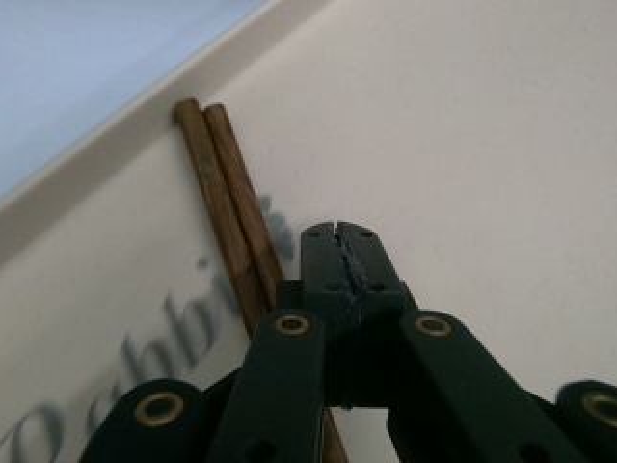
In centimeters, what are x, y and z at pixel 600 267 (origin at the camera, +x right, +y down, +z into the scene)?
(9.6, 1.2, 13.8)

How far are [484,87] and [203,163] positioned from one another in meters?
0.108

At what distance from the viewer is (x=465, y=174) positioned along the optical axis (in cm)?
14.0

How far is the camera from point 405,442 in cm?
7.0

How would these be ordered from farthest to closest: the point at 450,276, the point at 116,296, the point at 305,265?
the point at 450,276
the point at 116,296
the point at 305,265

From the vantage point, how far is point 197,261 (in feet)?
0.371

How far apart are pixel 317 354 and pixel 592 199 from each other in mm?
133

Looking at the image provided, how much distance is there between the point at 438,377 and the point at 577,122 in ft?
0.475

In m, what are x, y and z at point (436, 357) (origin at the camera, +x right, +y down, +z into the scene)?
(0.019, 0.019, 0.062)

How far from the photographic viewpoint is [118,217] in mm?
113

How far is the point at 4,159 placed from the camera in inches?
4.48

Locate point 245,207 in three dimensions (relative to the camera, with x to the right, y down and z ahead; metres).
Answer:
(-0.018, -0.007, 0.117)

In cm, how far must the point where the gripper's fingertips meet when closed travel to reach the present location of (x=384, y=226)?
2.3

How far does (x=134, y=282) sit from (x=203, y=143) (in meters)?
0.043

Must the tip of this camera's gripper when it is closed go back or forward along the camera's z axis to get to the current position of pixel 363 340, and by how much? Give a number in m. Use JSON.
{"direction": "back", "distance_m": 0.038}

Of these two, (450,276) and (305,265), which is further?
(450,276)

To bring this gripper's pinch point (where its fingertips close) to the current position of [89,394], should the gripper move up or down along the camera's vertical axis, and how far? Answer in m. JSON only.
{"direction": "down", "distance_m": 0.031}

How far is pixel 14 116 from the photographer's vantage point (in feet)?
0.389

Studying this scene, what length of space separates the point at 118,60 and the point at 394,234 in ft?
0.337

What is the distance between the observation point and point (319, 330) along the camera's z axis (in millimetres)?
68

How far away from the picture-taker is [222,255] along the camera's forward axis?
0.113m

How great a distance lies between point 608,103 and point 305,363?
17.3cm

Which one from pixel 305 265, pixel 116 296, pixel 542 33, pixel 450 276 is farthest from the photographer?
pixel 542 33

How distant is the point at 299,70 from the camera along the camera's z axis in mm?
141

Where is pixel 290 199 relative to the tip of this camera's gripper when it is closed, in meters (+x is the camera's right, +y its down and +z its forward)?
(-0.012, -0.017, 0.011)

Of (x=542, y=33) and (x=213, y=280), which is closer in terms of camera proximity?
(x=213, y=280)
